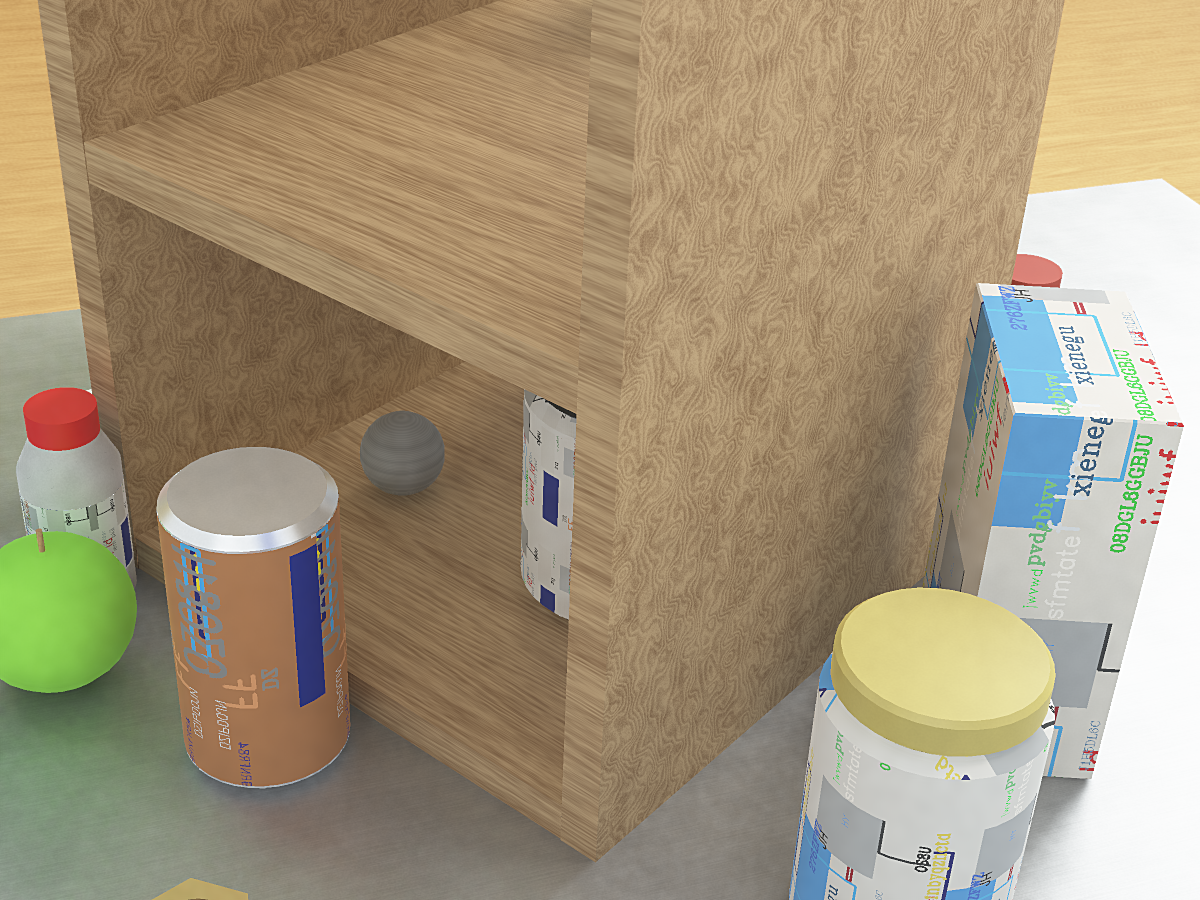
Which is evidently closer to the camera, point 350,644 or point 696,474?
point 696,474

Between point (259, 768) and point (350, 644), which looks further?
point (350, 644)

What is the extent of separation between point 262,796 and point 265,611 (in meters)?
0.091

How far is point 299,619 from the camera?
2.112 ft

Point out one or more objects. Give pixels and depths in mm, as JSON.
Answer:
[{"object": "bottle", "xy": [73, 473], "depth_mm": 735}, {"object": "can", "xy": [256, 614], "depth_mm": 634}]

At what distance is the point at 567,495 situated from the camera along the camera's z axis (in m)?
0.711

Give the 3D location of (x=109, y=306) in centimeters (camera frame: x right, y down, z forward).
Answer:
(-20.4, -6.0, 72.8)

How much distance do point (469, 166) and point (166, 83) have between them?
133 millimetres

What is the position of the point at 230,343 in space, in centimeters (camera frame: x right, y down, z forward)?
(-16.7, -4.8, 79.2)

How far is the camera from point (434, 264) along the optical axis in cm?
61.1

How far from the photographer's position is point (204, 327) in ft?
2.544

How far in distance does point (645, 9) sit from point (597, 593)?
0.671 feet

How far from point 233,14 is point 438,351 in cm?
24.0

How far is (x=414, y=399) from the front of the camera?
90.0 centimetres

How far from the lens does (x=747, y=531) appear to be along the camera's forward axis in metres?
0.655

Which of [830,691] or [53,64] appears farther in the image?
[53,64]

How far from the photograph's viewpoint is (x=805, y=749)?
717 millimetres

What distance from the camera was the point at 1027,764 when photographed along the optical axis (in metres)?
0.558
